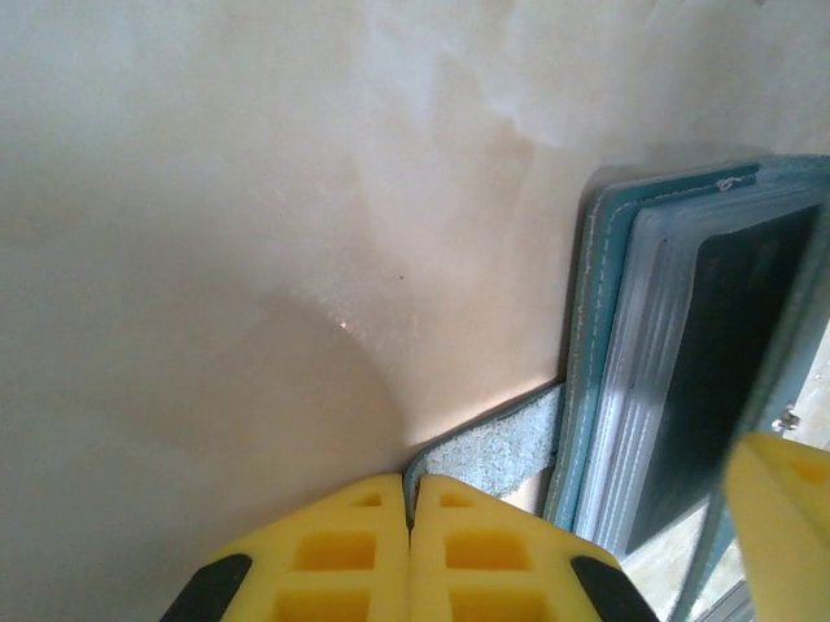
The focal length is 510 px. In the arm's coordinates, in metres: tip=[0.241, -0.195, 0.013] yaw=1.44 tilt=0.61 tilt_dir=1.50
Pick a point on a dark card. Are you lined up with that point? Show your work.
Dark card: at (733, 350)
Going straight down, the gripper lands at: (404, 494)
Gap right in the picture ~ 0.091 m
Gap up in the picture ~ 0.010 m
Picture right, in the arm's axes = (cos(yaw), sin(yaw)) = (cos(1.44), sin(1.44)) = (0.130, 0.991)
Picture up, in the arm's axes = (-sin(yaw), cos(yaw)) = (-0.991, 0.130)
Move = gap right * picture right + gap up * picture up = 0.091 * (0.130, 0.991) + 0.010 * (-0.991, 0.130) = (0.002, 0.091) m
Goal = tip + move = (0.241, -0.195) + (0.002, 0.091) = (0.243, -0.104) m
Length of the move = sqrt(0.002**2 + 0.091**2) = 0.091 m
Lined up (within 0.02 m)? 0.091 >= 0.02, so no
